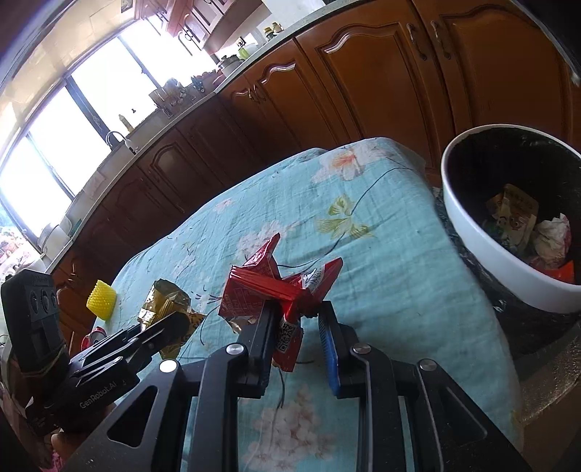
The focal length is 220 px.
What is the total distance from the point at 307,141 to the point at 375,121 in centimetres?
46.1

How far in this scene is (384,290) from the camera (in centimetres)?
14.2

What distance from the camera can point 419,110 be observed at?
0.515m

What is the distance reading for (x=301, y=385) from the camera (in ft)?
0.420

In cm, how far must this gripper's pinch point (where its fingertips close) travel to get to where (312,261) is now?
7.1

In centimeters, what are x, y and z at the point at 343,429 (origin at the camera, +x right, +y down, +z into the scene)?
(2.8, 10.4, 9.6)

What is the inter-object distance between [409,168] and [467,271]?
0.147 metres

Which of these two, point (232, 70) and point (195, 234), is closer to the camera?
point (195, 234)

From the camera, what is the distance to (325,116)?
32.81 inches

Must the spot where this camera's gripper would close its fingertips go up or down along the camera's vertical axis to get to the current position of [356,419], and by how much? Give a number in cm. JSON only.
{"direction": "down", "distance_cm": 6.1}

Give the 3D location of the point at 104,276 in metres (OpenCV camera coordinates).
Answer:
(-1.381, 0.201, 1.182)

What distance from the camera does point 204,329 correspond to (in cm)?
21.0

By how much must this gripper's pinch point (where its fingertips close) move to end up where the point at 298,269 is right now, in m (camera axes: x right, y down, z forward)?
(0.002, -0.018, 0.068)

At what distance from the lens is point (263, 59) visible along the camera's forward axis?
719mm

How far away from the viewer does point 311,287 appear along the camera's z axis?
105mm

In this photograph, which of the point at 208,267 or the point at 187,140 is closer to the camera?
the point at 208,267

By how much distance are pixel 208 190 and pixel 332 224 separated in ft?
4.789

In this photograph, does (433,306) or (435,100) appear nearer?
(433,306)

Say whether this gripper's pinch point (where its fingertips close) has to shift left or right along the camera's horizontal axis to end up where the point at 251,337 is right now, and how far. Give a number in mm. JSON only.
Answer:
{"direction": "left", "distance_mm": 19}

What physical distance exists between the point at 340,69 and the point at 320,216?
68.8 centimetres

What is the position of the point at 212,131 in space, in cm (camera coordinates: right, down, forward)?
(-56.2, -80.5, 130.5)

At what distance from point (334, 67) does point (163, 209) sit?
1.323 meters

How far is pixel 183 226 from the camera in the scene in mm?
453

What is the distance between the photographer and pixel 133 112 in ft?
4.141

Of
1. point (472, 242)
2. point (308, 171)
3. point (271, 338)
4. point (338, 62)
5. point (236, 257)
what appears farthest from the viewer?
point (338, 62)

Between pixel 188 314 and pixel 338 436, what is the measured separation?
0.136 metres

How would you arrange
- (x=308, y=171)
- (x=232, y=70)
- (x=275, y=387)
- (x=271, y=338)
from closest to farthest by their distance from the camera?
(x=271, y=338) → (x=275, y=387) → (x=308, y=171) → (x=232, y=70)
